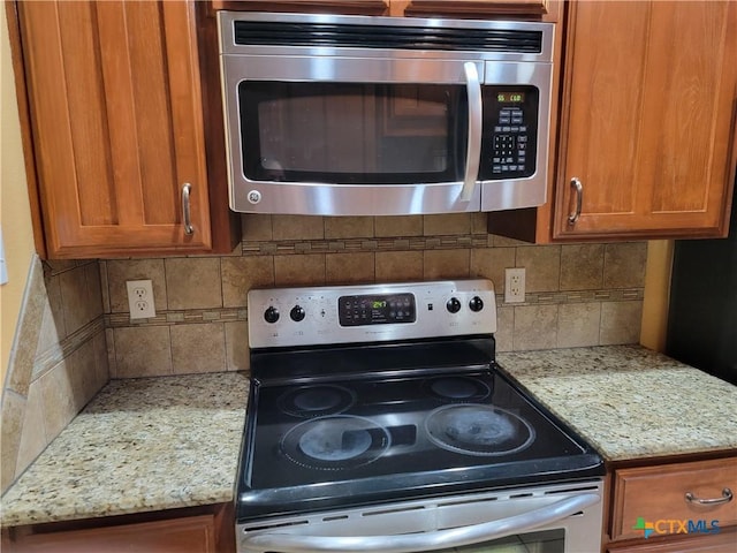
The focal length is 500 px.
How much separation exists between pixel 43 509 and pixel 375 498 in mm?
598

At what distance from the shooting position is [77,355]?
1.26m

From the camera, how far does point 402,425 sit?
4.01 ft

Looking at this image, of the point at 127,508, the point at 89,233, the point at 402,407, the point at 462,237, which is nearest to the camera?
the point at 127,508

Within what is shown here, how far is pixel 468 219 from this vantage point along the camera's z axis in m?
1.56

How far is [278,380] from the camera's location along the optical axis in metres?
1.45

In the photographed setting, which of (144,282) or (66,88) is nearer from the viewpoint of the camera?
(66,88)

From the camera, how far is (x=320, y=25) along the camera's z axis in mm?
1035

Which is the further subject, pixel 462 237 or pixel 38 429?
pixel 462 237

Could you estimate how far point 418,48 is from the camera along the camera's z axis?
42.2 inches

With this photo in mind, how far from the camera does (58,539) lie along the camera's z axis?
0.93 metres

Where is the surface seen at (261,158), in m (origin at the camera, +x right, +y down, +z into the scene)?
(-0.23, -0.25, 1.08)

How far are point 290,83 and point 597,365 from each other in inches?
46.9

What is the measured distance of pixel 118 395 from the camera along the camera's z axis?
1.37 metres

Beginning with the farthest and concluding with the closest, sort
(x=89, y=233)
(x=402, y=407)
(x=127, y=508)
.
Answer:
(x=402, y=407)
(x=89, y=233)
(x=127, y=508)

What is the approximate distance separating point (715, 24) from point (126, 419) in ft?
5.67

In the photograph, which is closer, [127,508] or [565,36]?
[127,508]

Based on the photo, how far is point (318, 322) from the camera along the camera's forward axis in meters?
1.46

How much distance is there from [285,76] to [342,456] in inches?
31.8

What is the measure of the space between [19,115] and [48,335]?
47cm

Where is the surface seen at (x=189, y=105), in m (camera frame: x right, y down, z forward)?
(-0.38, -0.36, 1.07)

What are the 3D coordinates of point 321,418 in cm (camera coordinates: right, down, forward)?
(-12, 36, 127)

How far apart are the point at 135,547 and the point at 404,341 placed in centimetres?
85
